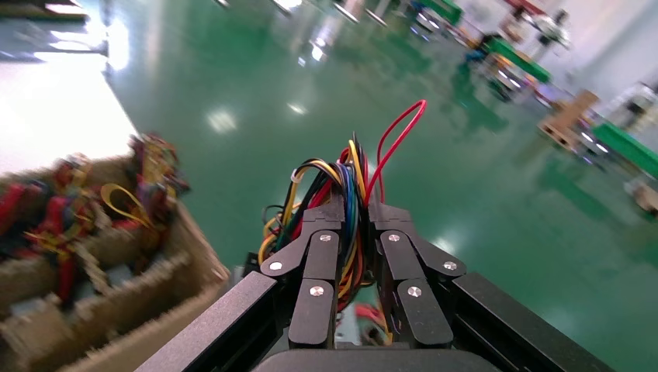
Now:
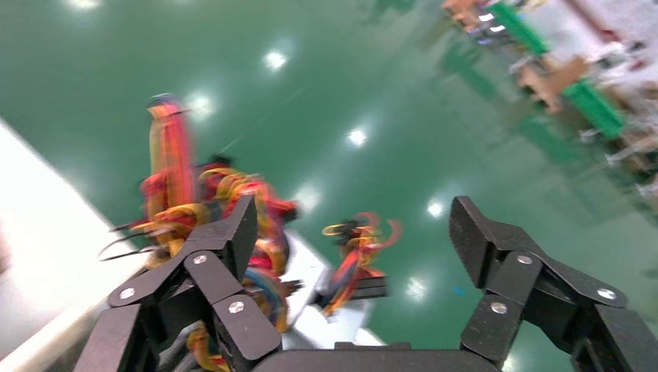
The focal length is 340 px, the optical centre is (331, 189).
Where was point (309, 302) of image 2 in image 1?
out of view
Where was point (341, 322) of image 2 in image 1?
out of view
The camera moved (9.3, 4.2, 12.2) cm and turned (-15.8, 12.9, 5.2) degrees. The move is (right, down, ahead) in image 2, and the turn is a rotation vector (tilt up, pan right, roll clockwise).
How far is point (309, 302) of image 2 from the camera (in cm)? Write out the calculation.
Same point in image 1: out of view, so can't triangulate
Estimated depth ~ 33.6 cm
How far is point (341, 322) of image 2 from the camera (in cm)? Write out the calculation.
Same point in image 1: out of view, so can't triangulate
Estimated depth ~ 33.7 cm
